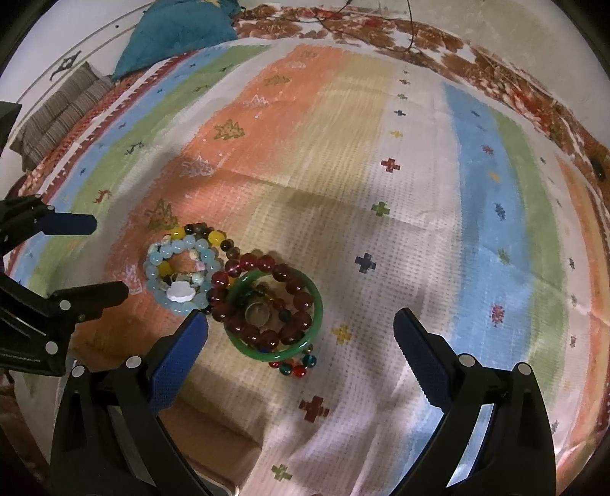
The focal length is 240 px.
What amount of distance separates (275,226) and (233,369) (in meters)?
0.12

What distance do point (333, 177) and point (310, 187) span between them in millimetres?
25

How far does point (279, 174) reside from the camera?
0.21 meters

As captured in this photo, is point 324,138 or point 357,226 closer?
point 357,226

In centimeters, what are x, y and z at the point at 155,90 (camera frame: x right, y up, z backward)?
(-31.1, 33.1, -33.1)

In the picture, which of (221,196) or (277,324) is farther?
(221,196)

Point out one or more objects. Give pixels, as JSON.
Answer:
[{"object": "light blue bead bracelet", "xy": [179, 275]}, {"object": "green bangle", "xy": [278, 351]}, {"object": "striped pillow", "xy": [57, 114]}, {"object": "teal cushion", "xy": [175, 31]}]

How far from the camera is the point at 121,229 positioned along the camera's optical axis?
0.19 meters

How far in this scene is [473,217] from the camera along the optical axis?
19.0 cm

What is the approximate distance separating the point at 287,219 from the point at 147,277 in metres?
0.13

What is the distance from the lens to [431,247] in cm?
17.8

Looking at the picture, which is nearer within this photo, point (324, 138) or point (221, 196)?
point (221, 196)

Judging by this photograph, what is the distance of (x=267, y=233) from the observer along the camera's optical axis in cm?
18.9

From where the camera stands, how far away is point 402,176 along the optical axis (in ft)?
0.69

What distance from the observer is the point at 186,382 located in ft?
0.46

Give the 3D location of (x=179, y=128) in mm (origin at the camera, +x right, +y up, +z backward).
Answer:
(-168, 162, -253)

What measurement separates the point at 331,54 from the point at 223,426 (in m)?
0.57

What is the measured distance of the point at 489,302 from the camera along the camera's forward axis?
0.16 m
